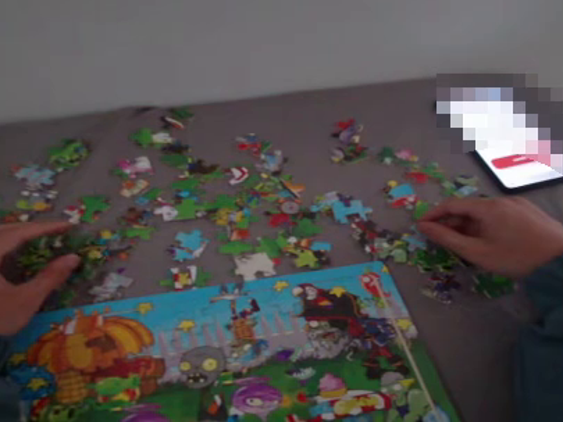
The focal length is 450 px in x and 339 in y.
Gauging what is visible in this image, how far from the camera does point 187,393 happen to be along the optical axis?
292 mm

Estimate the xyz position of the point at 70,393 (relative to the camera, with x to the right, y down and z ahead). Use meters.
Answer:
(-0.147, 0.168, 0.290)

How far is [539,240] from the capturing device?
0.30m

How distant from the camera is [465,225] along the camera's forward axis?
371mm

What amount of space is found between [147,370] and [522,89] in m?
0.57

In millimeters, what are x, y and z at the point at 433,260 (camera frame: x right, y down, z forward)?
(129, 56, 373)

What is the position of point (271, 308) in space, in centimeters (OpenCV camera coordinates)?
(-0.8, 10.3, 33.9)

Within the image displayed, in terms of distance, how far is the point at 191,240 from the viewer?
1.246 ft

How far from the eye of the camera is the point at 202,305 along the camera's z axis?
1.111 feet

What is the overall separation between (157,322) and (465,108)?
1.336 feet

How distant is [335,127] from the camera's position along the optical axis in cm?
46.6

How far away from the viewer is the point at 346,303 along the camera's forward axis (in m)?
0.34

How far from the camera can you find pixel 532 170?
420 mm

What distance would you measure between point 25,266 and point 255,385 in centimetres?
22.3

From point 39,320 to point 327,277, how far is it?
225 millimetres

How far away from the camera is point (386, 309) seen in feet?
1.11

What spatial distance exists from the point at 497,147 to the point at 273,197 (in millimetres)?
229
